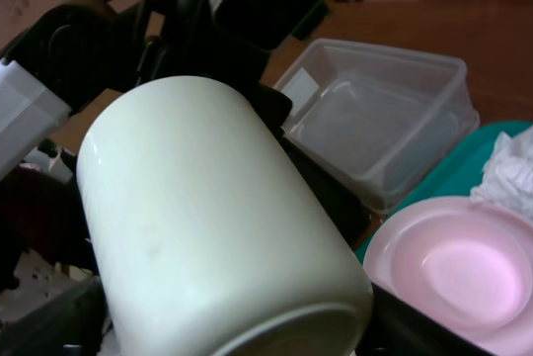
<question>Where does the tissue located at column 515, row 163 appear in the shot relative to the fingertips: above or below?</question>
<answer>above</answer>
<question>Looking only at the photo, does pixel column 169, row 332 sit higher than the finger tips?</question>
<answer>no</answer>
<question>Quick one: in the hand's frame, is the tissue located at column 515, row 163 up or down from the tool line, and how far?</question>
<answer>down 2.3 inches</answer>
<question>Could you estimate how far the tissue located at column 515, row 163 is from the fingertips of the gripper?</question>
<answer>16.0 inches</answer>
